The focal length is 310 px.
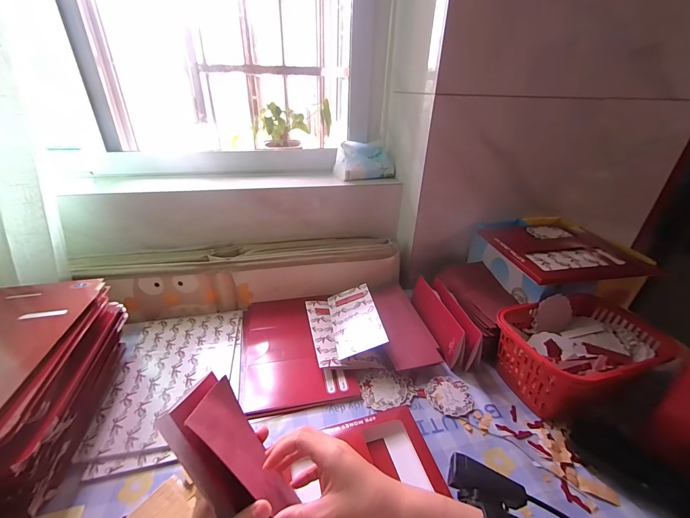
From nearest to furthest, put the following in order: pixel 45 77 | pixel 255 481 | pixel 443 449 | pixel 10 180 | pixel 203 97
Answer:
pixel 255 481
pixel 443 449
pixel 10 180
pixel 45 77
pixel 203 97

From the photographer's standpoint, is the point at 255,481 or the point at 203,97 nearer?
the point at 255,481

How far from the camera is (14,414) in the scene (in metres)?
0.302

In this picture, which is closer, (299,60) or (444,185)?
(444,185)

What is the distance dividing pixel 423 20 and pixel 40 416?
0.808 m

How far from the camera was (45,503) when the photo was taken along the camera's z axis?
34.4cm

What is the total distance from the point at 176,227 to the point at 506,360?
0.777 m

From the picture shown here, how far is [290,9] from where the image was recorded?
0.887 metres

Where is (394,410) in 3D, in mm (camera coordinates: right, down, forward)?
(72, 219, 445)

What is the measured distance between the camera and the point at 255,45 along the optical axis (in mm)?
899

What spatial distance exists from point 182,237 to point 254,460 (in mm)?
646

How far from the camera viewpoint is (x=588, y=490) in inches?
14.52

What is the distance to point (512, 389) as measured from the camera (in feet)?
1.616

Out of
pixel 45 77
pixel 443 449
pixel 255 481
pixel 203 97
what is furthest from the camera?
pixel 203 97

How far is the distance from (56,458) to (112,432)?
0.215ft

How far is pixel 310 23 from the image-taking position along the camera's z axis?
0.922 meters

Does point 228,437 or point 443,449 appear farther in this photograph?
point 443,449

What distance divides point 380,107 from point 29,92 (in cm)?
71.3

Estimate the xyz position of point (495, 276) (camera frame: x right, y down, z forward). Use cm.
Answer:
(31.8, 3.7, 65.0)

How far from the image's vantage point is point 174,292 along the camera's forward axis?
2.019 feet

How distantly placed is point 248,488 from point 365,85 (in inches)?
30.74

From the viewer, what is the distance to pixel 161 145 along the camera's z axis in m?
0.937

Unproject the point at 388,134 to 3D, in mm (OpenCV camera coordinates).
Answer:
(110, -313, 777)
